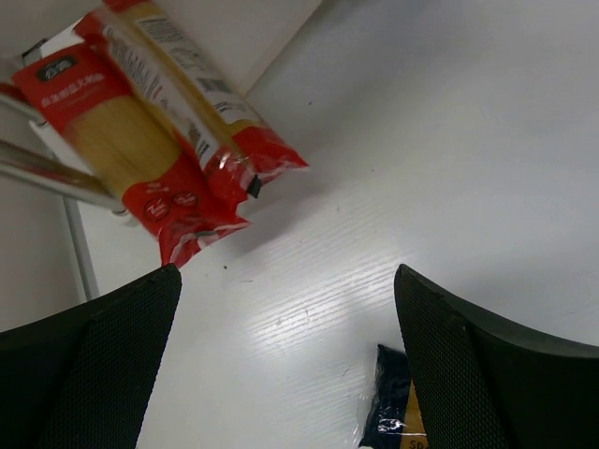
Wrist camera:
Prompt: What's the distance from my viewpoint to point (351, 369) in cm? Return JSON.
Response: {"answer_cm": 33.0}

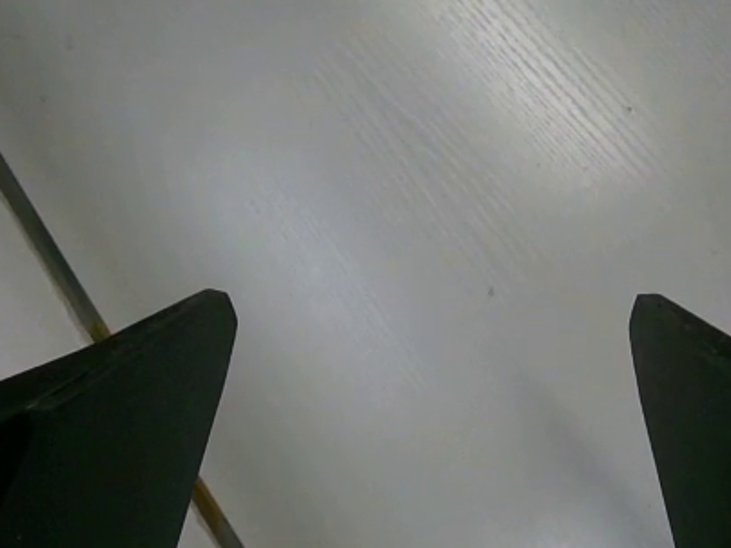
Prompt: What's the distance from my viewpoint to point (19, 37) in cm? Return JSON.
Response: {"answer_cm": 47.0}

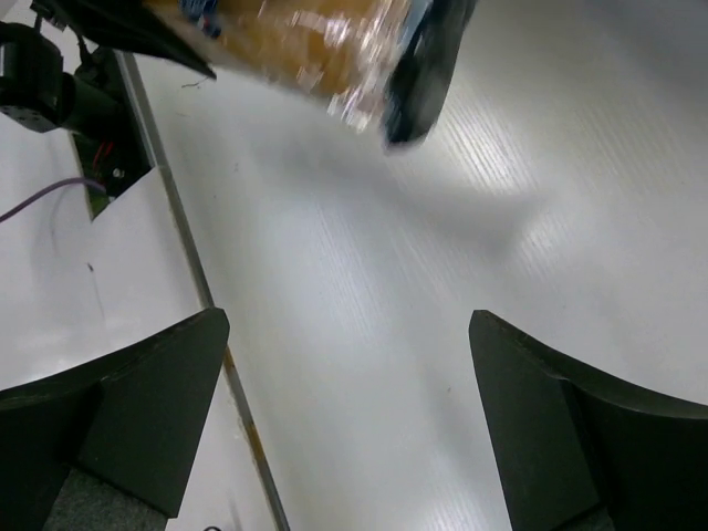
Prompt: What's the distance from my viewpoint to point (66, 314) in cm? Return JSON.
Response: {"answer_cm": 55.1}

